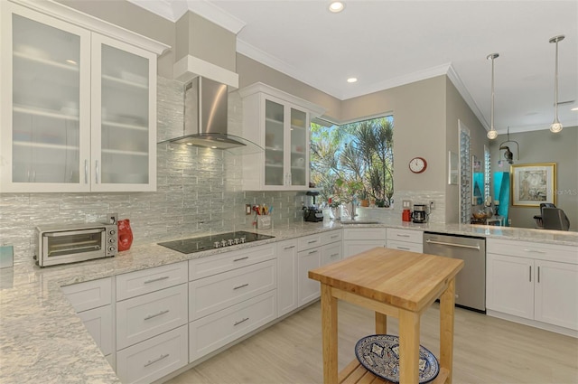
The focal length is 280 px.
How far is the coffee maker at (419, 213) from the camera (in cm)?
368.4
